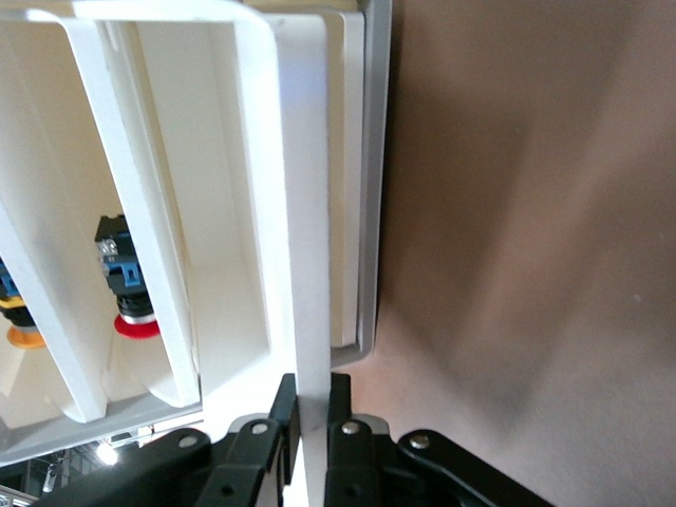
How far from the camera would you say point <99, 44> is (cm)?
Around 17.9 cm.
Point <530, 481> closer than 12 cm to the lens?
no
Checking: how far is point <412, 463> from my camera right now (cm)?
Somewhere near 10.6 cm.
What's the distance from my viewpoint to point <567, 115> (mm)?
145 mm.
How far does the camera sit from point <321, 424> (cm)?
Around 15.7 cm.
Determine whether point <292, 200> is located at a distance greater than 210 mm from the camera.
no
